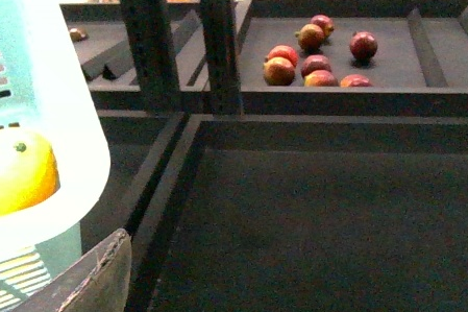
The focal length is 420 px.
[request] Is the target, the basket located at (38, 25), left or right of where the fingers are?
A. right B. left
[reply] B. left
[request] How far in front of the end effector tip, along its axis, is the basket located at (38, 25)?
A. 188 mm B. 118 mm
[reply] A. 188 mm
